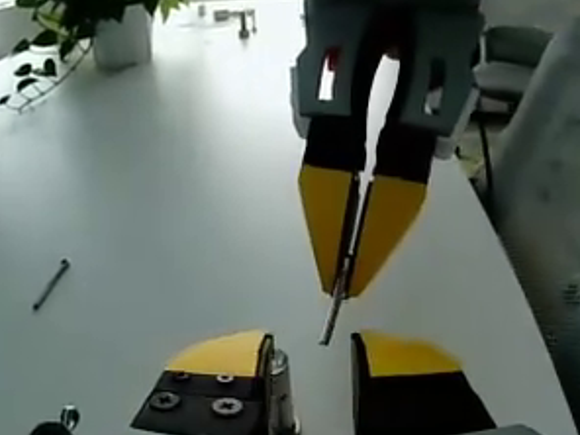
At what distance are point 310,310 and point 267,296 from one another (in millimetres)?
30

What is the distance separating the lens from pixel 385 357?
0.329ft

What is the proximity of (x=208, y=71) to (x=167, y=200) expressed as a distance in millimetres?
429

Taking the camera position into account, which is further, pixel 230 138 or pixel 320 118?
pixel 230 138

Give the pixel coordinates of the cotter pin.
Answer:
(332, 312)

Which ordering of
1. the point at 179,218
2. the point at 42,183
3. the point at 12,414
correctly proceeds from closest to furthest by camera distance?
the point at 12,414, the point at 179,218, the point at 42,183

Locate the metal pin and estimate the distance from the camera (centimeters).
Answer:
(283,392), 15.5 centimeters

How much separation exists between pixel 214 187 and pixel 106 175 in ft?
0.403

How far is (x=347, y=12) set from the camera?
0.533ft

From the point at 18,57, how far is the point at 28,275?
110.3 centimetres

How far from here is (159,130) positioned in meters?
0.485

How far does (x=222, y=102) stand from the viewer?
0.560 meters

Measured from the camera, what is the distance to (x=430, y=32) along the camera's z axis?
0.156 m

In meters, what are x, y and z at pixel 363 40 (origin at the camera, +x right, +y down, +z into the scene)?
(0.031, -0.074, 0.162)

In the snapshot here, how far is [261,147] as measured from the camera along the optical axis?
17.20 inches

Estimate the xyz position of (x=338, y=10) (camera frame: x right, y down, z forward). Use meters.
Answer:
(0.021, -0.089, 0.164)

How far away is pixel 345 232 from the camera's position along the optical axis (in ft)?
0.498

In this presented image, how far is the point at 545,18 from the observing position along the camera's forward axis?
0.199 m

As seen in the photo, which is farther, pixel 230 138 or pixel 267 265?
pixel 230 138
